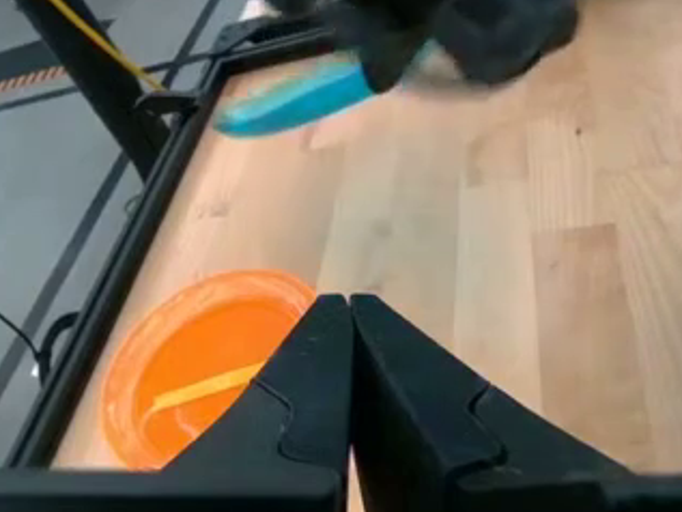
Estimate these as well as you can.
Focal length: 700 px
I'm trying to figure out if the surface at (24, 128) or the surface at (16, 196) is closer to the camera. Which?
The surface at (16, 196) is closer.
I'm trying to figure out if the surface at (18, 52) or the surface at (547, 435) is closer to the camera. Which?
The surface at (547, 435) is closer.
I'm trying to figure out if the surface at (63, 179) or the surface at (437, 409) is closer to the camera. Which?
The surface at (437, 409) is closer.
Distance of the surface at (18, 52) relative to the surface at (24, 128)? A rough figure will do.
That's roughly 3 feet.
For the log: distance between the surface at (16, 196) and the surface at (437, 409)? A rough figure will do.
Best guess: 9 feet.
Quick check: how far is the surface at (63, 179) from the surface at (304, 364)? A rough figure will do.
About 9 feet apart.
